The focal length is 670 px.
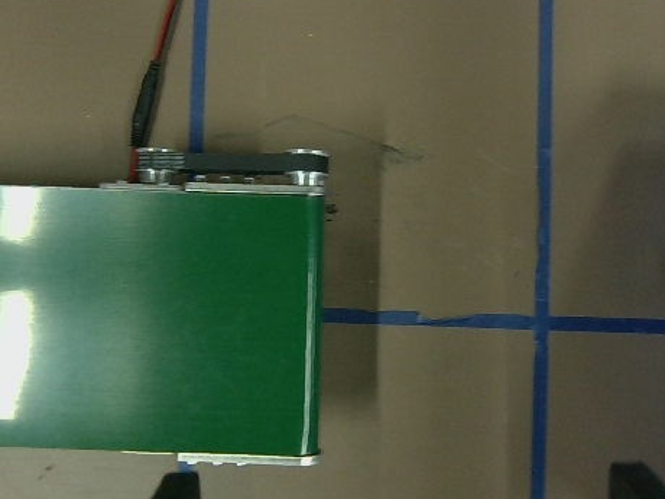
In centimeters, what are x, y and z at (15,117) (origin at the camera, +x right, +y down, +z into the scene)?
(-21.5, -8.9, 45.7)

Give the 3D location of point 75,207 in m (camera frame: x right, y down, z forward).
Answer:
(-0.148, -0.024, 0.391)

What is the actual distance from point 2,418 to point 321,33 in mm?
310

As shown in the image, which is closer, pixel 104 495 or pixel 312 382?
pixel 312 382

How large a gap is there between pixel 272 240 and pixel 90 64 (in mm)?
190

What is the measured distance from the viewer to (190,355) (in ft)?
1.279

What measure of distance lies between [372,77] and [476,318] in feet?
0.585

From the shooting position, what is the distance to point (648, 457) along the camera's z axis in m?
0.449

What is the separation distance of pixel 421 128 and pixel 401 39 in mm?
62

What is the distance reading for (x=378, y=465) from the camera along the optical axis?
1.484 ft

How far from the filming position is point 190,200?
38.8 centimetres

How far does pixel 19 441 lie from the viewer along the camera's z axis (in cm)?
39.2

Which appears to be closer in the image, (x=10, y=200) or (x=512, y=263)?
(x=10, y=200)

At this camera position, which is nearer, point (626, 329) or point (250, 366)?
point (250, 366)

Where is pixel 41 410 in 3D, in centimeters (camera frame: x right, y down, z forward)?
(-16.7, 9.2, 39.2)

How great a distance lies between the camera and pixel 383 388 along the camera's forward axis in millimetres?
452

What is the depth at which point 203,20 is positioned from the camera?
453 millimetres

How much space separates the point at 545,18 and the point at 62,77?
33.1 centimetres

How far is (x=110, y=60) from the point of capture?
45.5 centimetres

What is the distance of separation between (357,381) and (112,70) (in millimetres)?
268

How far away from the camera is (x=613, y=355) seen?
44.9cm
